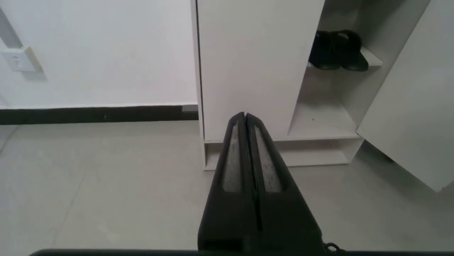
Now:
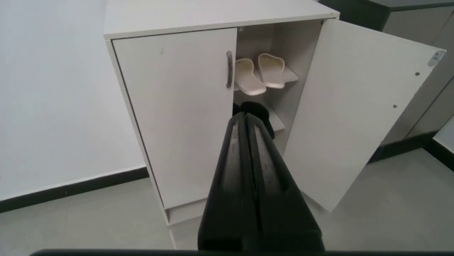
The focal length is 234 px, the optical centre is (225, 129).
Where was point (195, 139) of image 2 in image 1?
[268, 25]
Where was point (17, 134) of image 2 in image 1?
[65, 25]
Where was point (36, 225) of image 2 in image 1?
[69, 142]
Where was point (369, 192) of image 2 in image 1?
out of view
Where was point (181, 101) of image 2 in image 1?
out of view
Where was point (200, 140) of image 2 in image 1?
[274, 29]
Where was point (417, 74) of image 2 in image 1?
out of view
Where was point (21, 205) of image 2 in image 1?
[60, 121]
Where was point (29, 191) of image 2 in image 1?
[69, 106]
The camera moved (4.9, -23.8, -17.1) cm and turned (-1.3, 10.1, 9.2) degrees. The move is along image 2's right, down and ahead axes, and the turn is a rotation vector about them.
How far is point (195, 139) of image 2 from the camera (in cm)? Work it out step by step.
In image 1: (268, 25)
Lens distortion: small
With the camera's turn undone = (268, 25) rotated by (1.3, -10.1, -9.2) degrees = (209, 17)
Parallax in y = 17 − 139 = -122 px
Pixels from centre = 17 − 129 = -112 px
Depth = (focal length × move down − pixels from centre × move ahead) ÷ parallax = (234 × (-23.8) − (-112) × (-17.1)) ÷ (-122) = (-5569.2 − 1915.2) ÷ (-122) = -7484.4 ÷ (-122) = 61.3 cm
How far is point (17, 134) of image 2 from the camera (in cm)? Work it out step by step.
In image 1: (65, 25)
Lens distortion: small
With the camera's turn undone = (65, 25) rotated by (1.3, -10.1, -9.2) degrees = (-26, 36)
Parallax in y = 36 − 134 = -98 px
Pixels from centre = 36 − 129 = -93 px
Depth = (focal length × move down − pixels from centre × move ahead) ÷ parallax = (234 × (-23.8) − (-93) × (-17.1)) ÷ (-98) = (-5569.2 − 1590.3) ÷ (-98) = -7159.5 ÷ (-98) = 73.1 cm
